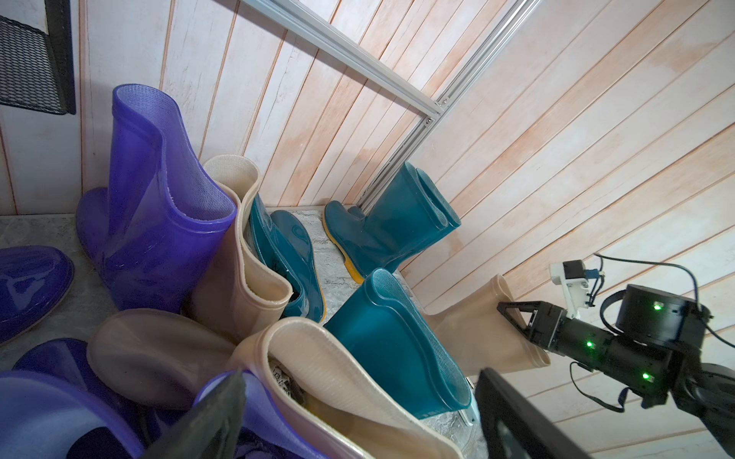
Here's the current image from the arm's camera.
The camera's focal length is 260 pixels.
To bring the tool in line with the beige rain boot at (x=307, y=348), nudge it left.
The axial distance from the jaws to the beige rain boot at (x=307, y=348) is five centimetres.
